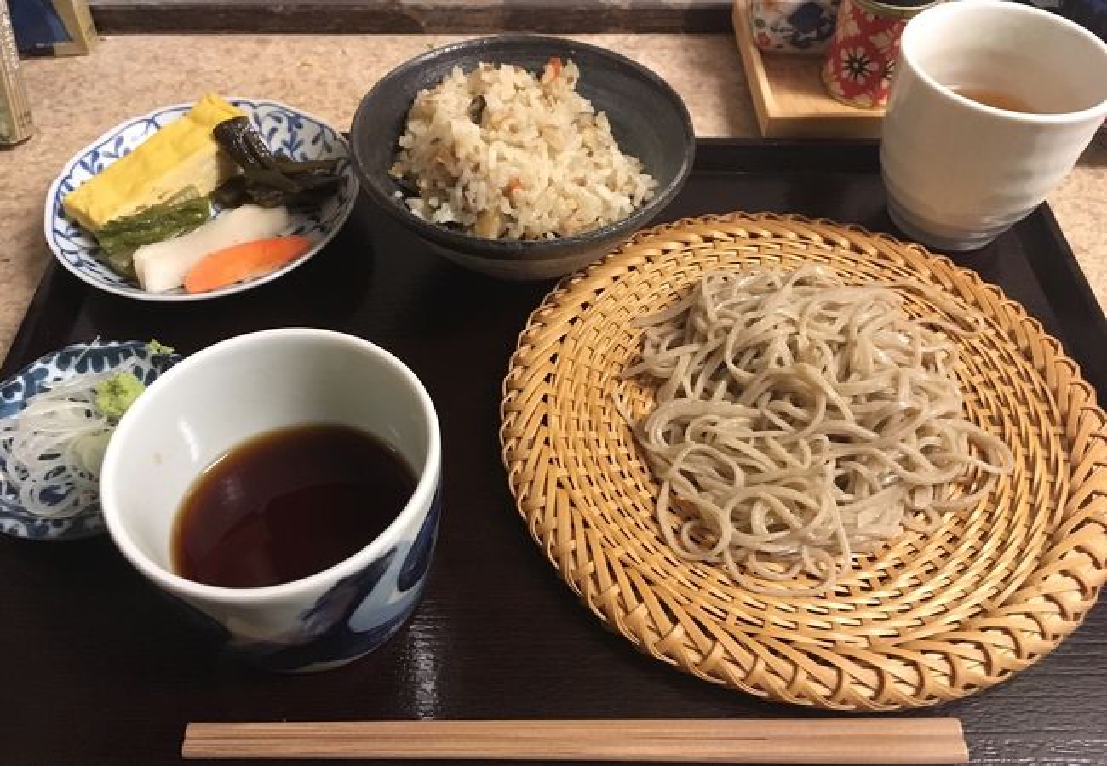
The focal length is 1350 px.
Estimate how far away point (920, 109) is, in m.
0.48
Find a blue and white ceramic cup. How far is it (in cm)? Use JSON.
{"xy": [240, 414], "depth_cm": 40.0}
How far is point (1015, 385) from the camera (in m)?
0.45
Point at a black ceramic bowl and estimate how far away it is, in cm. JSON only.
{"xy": [600, 84], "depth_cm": 52.0}
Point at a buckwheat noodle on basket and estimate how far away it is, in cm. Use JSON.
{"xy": [804, 424], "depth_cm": 43.4}
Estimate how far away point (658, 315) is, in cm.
46.9
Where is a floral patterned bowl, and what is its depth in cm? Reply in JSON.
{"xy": [133, 131], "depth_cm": 52.8}
